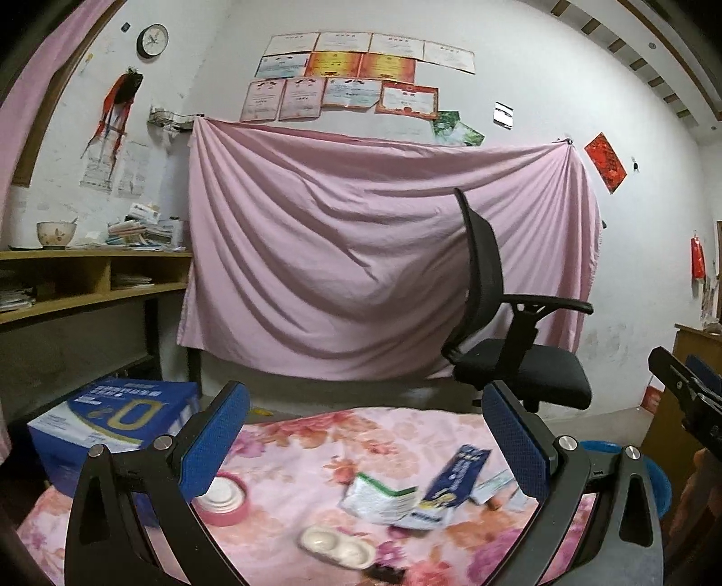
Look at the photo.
(1) Which sits closer to the camera, the white-and-green packet at pixel x=379, y=496 or the pink floral cloth at pixel x=316, y=455, in this frame?
Solution: white-and-green packet
(2) For this image, determine the depth of the dark blue carton at pixel x=456, y=478. (in inches) Just the number.
Solution: 9.5
(3) What's the camera's distance to the hanging pink sheet at pixel x=361, y=253, in inches? Just the number.
Solution: 41.3
(4) Depth to the black office chair at pixel x=510, y=356, please. (in inches) Just the number.
Solution: 22.6
(5) Between the pink-rimmed round lid at pixel x=224, y=496 and the spot at pixel x=213, y=336, which is further from where the shot was taken?
Solution: spot at pixel x=213, y=336
(6) Between the black office chair at pixel x=510, y=356 and the pink floral cloth at pixel x=316, y=455, what's the distance, in inches? Just the number.
Solution: 19.7
(7) Camera distance of the spot at pixel x=303, y=372, in inches? Just the number.
Solution: 42.3
